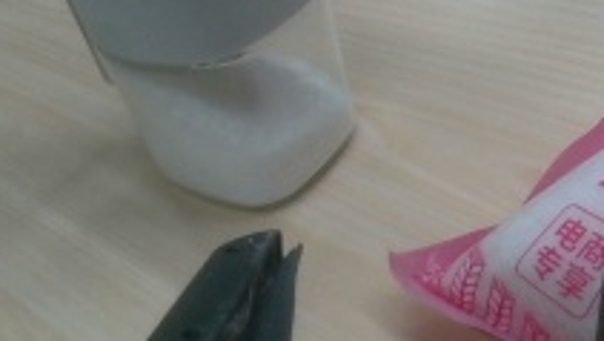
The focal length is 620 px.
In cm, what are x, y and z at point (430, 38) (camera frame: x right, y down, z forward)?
(6.6, -6.6, 31.6)

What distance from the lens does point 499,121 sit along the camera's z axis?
25.6 centimetres

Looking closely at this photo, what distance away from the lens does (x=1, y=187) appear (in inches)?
11.88

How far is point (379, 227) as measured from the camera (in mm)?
227

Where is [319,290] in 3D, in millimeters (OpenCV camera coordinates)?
(6, 41, 212)

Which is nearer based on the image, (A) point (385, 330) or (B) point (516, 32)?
(A) point (385, 330)

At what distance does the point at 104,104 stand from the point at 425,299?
22.1 centimetres

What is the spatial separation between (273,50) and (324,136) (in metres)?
0.048

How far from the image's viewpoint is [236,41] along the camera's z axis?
0.204 m

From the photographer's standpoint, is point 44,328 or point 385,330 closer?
point 385,330

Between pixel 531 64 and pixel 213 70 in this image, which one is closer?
pixel 213 70

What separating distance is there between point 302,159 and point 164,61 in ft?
0.206

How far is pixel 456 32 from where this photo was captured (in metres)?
0.316

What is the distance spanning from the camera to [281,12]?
20.9 centimetres

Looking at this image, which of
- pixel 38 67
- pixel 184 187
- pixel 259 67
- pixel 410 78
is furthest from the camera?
pixel 38 67

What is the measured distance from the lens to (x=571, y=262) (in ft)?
0.488

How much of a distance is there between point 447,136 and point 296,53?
0.247 ft

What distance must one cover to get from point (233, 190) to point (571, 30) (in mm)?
182

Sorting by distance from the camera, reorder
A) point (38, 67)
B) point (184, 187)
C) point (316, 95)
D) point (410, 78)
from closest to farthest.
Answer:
point (316, 95), point (184, 187), point (410, 78), point (38, 67)

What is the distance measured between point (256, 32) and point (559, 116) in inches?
5.13

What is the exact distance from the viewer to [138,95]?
231mm

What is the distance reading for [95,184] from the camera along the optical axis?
0.940 ft

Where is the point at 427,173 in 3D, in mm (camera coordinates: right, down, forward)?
(50, 1, 242)
